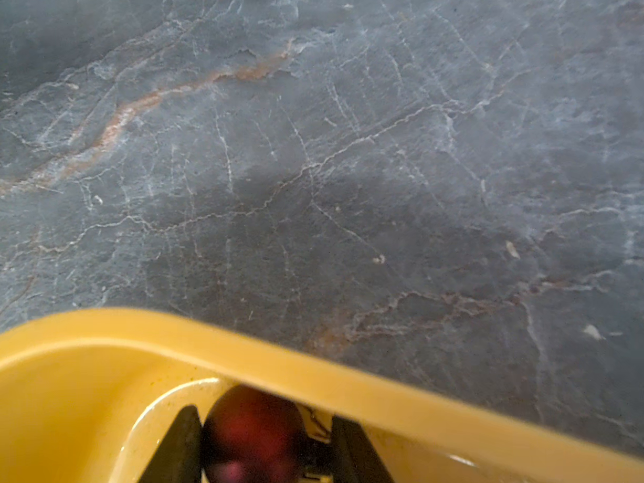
Of the spot at pixel (249, 419) and the spot at pixel (409, 172), which one is farther from the camera? Answer: the spot at pixel (409, 172)
Estimate the distance that separates the spot at pixel (434, 281) and the spot at pixel (249, 419). Measure in cm. Answer: 7.2 centimetres
Give the 3D distance separating the spot at pixel (633, 60) and the spot at pixel (199, 137). Measure in cm. Answer: 15.5 centimetres
Checking: how far is the spot at pixel (222, 213) from my camera right now in cm? Answer: 12.6 centimetres
distance from camera to the spot at pixel (143, 69) in cm? Answer: 13.8 centimetres
